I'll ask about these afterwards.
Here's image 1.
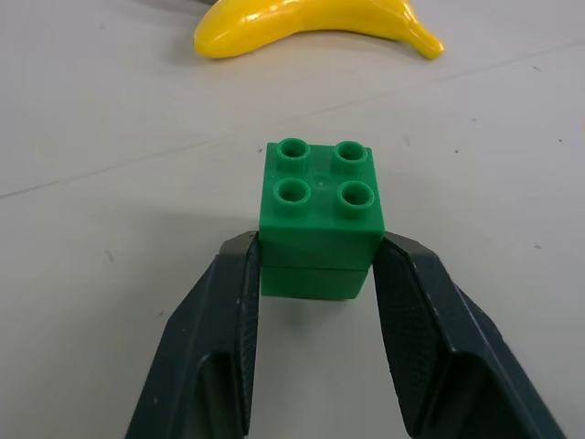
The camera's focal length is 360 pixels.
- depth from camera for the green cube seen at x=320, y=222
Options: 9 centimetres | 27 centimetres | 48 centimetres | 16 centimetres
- 9 centimetres
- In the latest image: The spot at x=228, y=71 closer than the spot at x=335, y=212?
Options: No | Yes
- No
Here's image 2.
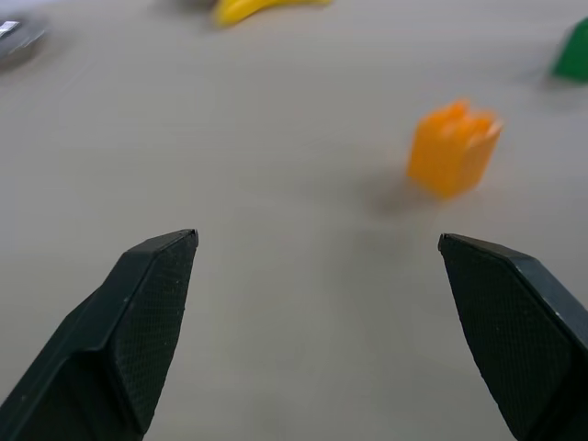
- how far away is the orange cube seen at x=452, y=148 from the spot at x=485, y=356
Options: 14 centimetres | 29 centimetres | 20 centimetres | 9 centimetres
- 14 centimetres
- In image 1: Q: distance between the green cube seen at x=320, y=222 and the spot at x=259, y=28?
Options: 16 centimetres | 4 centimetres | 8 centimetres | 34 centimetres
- 16 centimetres
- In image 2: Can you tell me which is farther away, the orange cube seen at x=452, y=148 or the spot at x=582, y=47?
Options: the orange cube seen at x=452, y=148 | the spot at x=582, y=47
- the spot at x=582, y=47
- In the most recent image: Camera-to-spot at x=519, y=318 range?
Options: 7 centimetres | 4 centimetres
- 7 centimetres
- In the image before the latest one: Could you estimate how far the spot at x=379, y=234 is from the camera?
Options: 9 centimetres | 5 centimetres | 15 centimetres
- 9 centimetres
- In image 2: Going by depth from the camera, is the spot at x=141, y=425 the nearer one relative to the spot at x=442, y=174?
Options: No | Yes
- Yes
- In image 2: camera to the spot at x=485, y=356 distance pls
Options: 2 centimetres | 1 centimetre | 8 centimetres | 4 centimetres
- 8 centimetres
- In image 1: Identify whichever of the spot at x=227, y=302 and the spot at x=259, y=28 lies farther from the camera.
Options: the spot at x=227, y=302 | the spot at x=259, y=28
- the spot at x=259, y=28
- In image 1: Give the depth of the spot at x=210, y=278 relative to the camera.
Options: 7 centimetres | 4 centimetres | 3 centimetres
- 7 centimetres
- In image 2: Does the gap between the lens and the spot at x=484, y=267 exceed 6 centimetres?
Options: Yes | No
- Yes
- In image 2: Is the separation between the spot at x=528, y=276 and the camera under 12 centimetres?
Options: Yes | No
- Yes
